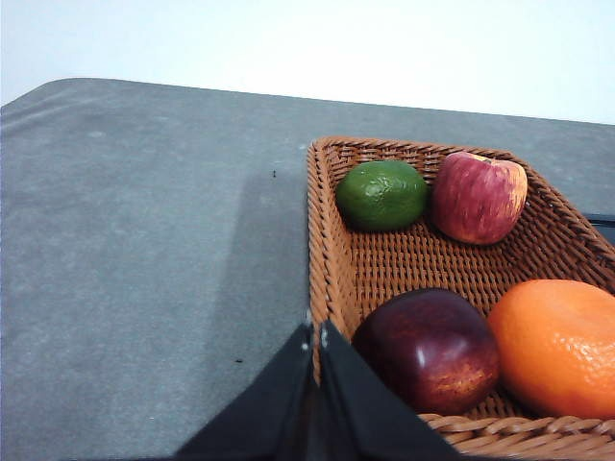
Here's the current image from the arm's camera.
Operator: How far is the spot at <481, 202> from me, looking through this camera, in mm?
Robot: 327 millimeters or so.
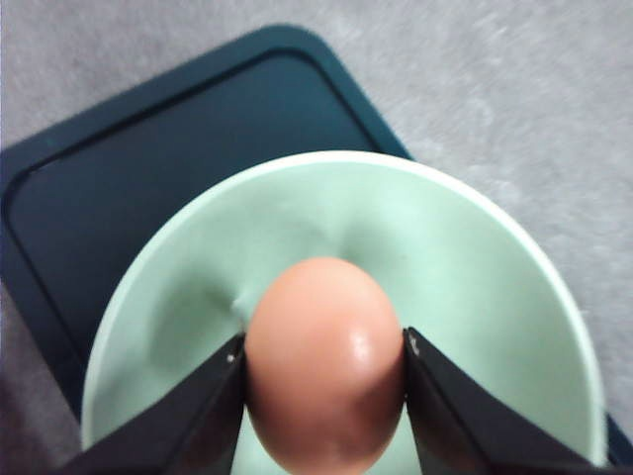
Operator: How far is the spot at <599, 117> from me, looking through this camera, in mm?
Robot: 228 millimeters or so.
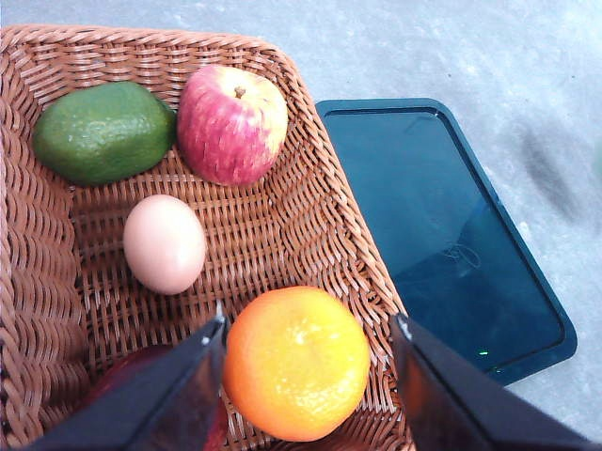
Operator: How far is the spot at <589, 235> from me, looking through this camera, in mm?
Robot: 440 millimeters or so.
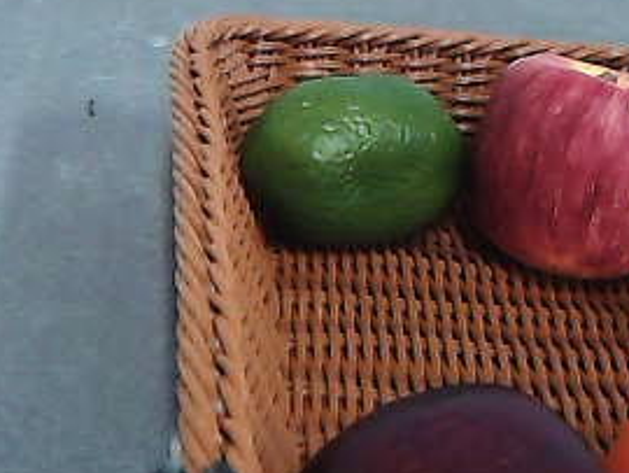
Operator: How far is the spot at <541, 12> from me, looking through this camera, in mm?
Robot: 650 millimeters or so.
